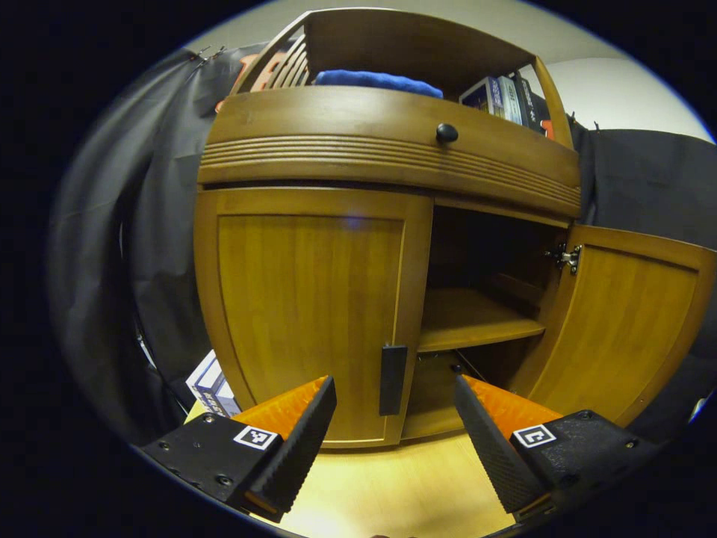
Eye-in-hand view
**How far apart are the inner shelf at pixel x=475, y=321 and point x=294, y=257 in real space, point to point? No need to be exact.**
31 cm

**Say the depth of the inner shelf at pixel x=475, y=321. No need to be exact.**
36 cm

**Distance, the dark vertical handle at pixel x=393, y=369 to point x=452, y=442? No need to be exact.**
39 cm

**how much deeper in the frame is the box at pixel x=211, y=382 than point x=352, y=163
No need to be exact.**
9 cm

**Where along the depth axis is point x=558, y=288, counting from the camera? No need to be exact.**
29 cm

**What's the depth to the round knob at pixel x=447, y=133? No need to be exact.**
20 cm

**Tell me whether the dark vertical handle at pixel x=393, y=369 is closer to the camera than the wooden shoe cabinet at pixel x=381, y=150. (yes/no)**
no

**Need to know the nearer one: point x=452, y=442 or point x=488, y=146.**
point x=488, y=146

